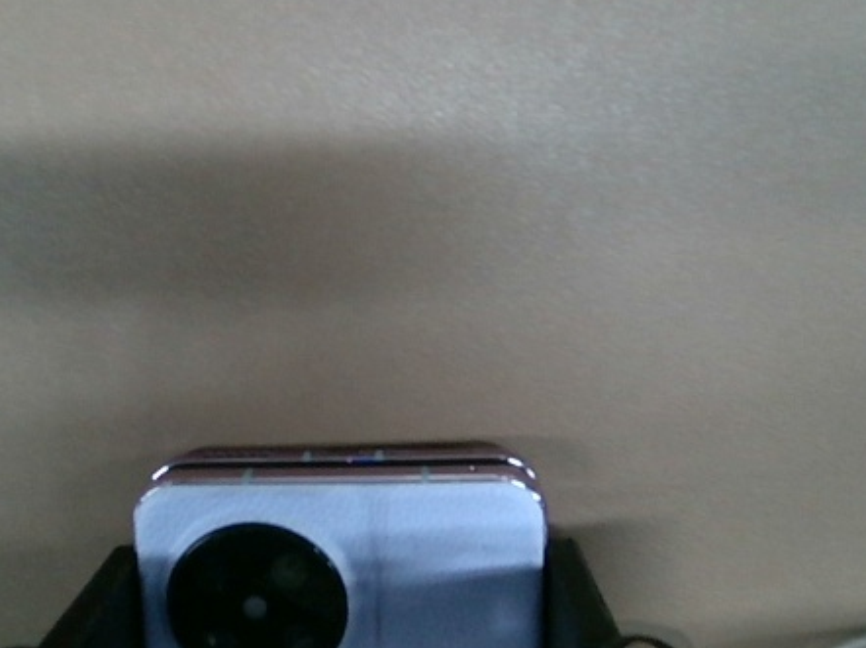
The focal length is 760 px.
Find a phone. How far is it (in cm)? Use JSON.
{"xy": [341, 594], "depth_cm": 13.1}
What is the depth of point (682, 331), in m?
0.150
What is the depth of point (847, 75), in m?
0.144
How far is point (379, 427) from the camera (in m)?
0.150
